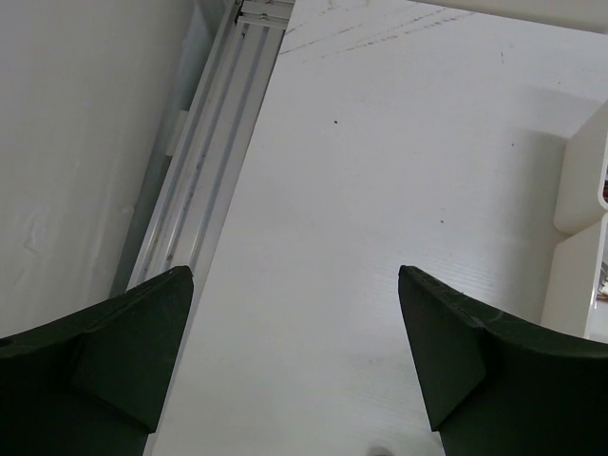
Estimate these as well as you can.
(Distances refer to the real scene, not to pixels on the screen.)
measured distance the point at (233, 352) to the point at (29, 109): 29 cm
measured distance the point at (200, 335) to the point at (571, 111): 53 cm
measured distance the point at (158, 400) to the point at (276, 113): 41 cm
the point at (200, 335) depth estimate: 40 cm
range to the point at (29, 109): 31 cm
